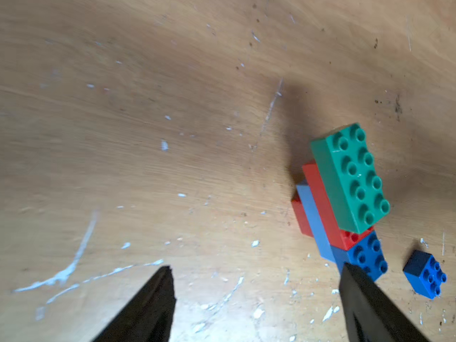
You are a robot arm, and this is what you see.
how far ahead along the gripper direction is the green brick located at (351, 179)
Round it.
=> Around 7 centimetres.
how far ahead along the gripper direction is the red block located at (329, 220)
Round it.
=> Around 7 centimetres.
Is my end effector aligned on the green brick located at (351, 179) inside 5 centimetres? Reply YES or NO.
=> NO.
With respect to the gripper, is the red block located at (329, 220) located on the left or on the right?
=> Right.
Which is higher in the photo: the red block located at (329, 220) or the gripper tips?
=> The red block located at (329, 220).
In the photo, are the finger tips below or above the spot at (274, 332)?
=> Above.
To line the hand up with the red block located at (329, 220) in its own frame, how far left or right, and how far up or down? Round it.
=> Right 6 centimetres; down 4 centimetres.
